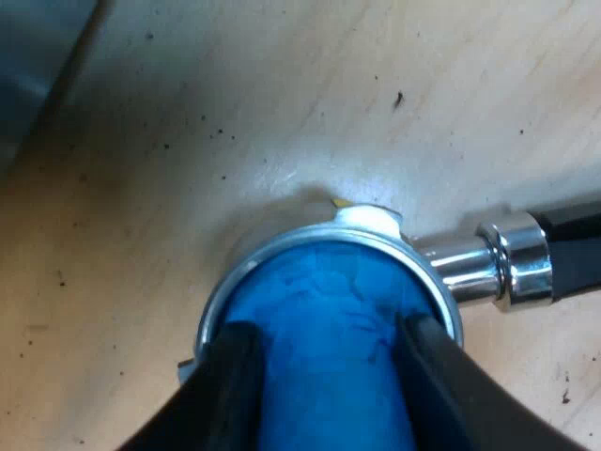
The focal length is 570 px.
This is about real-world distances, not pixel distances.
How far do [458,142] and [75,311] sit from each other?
0.12m

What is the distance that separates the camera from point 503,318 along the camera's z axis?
0.17 m

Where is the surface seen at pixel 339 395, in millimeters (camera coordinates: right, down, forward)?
(5, 24, 89)

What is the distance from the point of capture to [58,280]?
15.5cm

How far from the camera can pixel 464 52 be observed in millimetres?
158

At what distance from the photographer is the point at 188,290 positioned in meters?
0.16

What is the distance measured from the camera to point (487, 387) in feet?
0.29

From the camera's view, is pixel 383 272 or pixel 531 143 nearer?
pixel 383 272

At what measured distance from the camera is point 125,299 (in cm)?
15.8

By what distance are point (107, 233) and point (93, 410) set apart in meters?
0.05

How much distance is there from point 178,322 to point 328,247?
61 mm

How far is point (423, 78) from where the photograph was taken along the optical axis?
0.16 m

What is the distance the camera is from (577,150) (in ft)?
0.54

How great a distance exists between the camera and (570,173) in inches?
6.56

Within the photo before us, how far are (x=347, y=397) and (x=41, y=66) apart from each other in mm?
115

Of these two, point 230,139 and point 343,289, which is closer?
point 343,289

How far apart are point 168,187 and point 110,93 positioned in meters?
0.03

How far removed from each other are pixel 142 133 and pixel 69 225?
0.03 meters

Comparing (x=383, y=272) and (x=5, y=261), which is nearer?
(x=383, y=272)

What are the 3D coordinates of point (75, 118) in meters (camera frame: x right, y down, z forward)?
(-0.061, -0.032, 0.150)

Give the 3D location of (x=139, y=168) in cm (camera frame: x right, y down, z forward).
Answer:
(-4.5, -1.9, 15.3)
